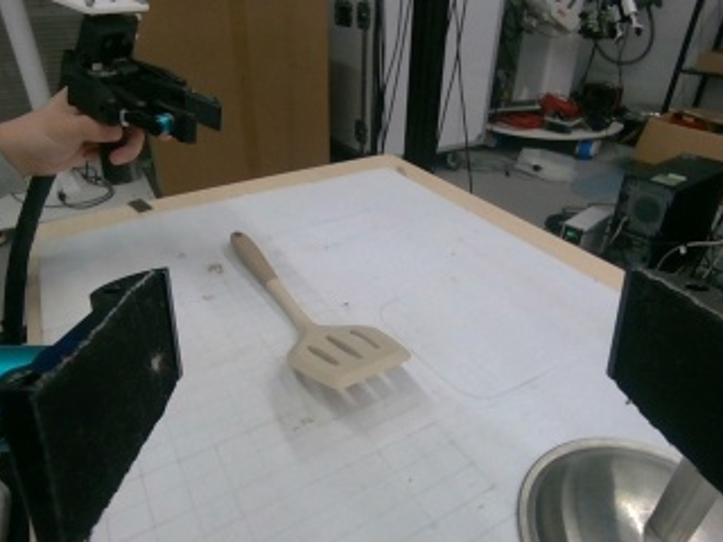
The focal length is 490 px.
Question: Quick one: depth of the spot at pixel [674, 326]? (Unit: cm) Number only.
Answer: 8.1

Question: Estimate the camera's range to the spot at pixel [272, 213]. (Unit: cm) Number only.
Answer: 65.6

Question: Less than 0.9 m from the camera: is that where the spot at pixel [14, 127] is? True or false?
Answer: True

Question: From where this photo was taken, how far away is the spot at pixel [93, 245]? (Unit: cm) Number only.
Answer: 57.1

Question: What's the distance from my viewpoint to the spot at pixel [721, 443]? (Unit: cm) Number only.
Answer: 7.4

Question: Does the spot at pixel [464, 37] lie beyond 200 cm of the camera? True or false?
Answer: True

